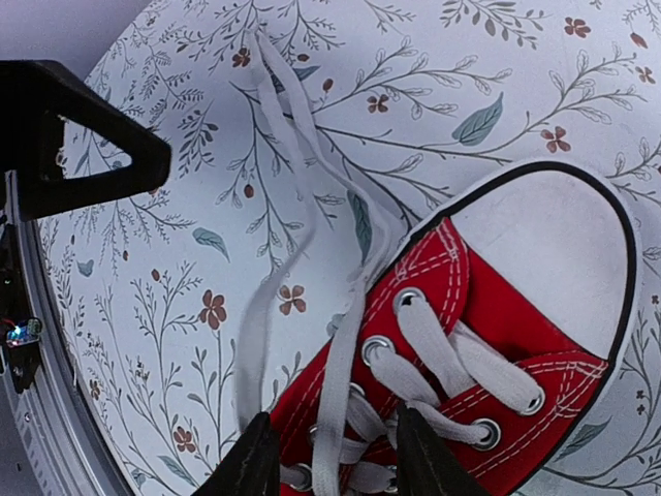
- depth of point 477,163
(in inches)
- around 5.6 in
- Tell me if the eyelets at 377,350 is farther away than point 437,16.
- nope
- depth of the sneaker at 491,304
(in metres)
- around 0.090 m
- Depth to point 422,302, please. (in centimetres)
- around 9.3 cm
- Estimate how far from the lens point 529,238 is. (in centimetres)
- around 8.7 cm
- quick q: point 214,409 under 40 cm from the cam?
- yep
